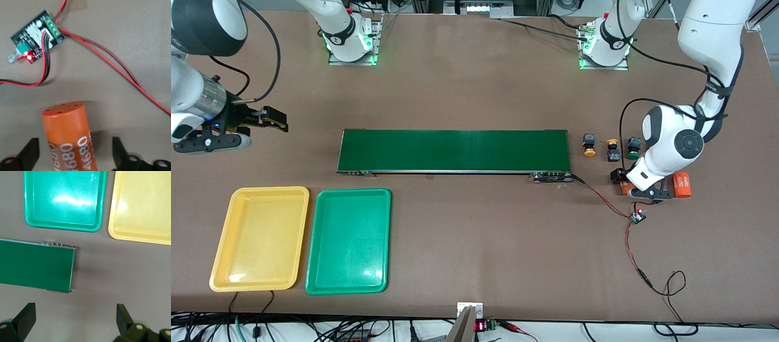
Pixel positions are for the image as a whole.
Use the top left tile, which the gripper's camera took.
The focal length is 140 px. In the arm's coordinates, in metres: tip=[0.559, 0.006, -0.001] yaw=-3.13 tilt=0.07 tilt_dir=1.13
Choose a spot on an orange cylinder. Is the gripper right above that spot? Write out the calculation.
Orange cylinder: pixel (71, 139)
Spot straight below the gripper: (76, 141)
Gap right in the picture ≈ -0.001 m
Gap up in the picture ≈ 0.019 m
Picture right, in the arm's axes = (cos(yaw), sin(yaw)) = (cos(-3.13), sin(-3.13)) = (-1.000, -0.012)
Picture up, in the arm's axes = (-sin(yaw), cos(yaw)) = (0.012, -1.000)
Move = gap right * picture right + gap up * picture up = -0.001 * (-1.000, -0.012) + 0.019 * (0.012, -1.000) = (0.001, -0.019) m
New position = tip + move = (0.559, 0.006) + (0.001, -0.019) = (0.560, -0.013) m
Distance to move = sqrt(0.001^2 + (-0.019)^2) = 0.019 m
Lined up (within 0.02 m)? 0.019 < 0.02, so yes
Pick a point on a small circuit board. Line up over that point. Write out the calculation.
Small circuit board: pixel (38, 36)
Spot straight below the gripper: (76, 141)
Gap right in the picture ≈ -0.036 m
Gap up in the picture ≈ 0.119 m
Picture right, in the arm's axes = (cos(yaw), sin(yaw)) = (cos(-3.13), sin(-3.13)) = (-1.000, -0.012)
Picture up, in the arm's axes = (-sin(yaw), cos(yaw)) = (0.012, -1.000)
Move = gap right * picture right + gap up * picture up = -0.036 * (-1.000, -0.012) + 0.119 * (0.012, -1.000) = (0.037, -0.119) m
New position = tip + move = (0.559, 0.006) + (0.037, -0.119) = (0.596, -0.113) m
Distance to move = sqrt(0.037^2 + (-0.119)^2) = 0.125 m
Lined up before moving (within 0.02 m)? 0.125 >= 0.02, so no
